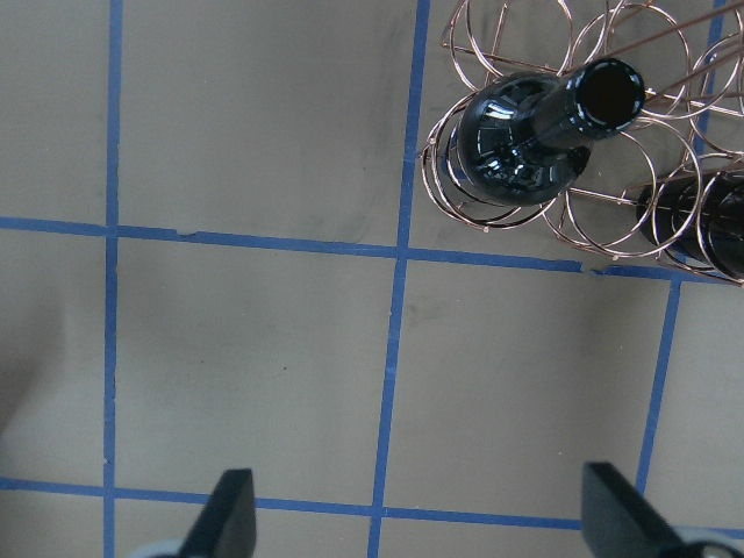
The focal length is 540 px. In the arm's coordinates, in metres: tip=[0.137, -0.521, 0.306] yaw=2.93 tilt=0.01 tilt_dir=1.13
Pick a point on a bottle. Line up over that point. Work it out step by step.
Bottle: pixel (528, 128)
Where the gripper would land: (390, 312)
Gap right in the picture ~ 0.062 m
Gap up in the picture ~ 0.119 m
Picture right, in the arm's axes = (cos(yaw), sin(yaw)) = (cos(2.93), sin(2.93)) = (-0.978, 0.210)
Picture up, in the arm's axes = (-sin(yaw), cos(yaw)) = (-0.210, -0.978)
Move = gap right * picture right + gap up * picture up = 0.062 * (-0.978, 0.210) + 0.119 * (-0.210, -0.978) = (-0.086, -0.103) m
Goal = tip + move = (0.137, -0.521) + (-0.086, -0.103) = (0.051, -0.624) m
Length of the move = sqrt((-0.086)**2 + (-0.103)**2) = 0.134 m
Already lined up (within 0.02 m)? 0.134 >= 0.02, so no
